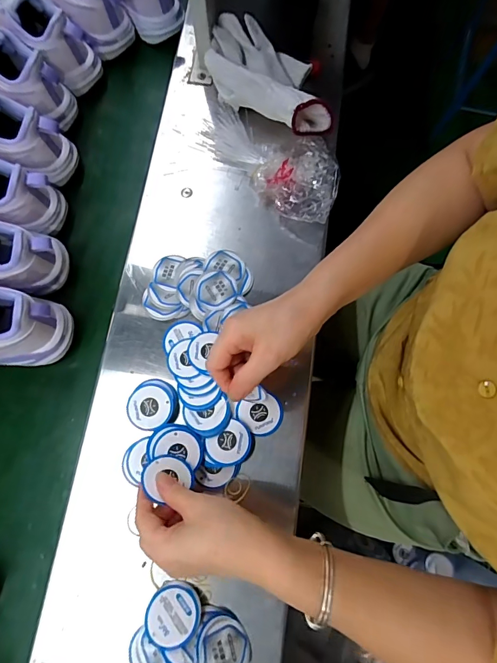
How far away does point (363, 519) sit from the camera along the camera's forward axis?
0.547 meters

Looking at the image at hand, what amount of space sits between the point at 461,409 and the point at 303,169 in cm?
33.5

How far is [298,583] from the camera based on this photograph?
29.8 centimetres

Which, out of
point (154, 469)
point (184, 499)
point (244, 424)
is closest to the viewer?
point (184, 499)

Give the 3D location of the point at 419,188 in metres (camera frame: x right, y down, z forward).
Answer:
(0.154, -0.129, 0.356)

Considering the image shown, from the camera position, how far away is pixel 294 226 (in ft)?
1.631

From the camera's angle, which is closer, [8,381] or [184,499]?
[184,499]

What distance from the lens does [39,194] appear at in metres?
0.470

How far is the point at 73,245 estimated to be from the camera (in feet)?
1.706

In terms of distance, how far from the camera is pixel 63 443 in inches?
17.86

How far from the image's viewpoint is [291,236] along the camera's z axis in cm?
49.9

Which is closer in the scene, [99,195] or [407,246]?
[407,246]

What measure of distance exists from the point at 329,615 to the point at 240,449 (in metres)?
0.162

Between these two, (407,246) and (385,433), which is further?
(385,433)

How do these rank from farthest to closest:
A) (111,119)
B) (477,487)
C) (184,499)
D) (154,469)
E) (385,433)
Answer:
(111,119) → (385,433) → (154,469) → (184,499) → (477,487)

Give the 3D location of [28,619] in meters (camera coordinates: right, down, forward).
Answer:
(-0.231, 0.302, 0.414)

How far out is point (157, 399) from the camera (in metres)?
0.425

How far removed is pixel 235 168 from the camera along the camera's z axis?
0.512 metres

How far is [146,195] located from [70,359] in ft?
0.745

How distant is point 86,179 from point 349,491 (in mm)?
565

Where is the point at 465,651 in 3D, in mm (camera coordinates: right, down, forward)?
(156, 231, 285)

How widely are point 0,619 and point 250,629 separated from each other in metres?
0.268

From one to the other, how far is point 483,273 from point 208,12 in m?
0.473
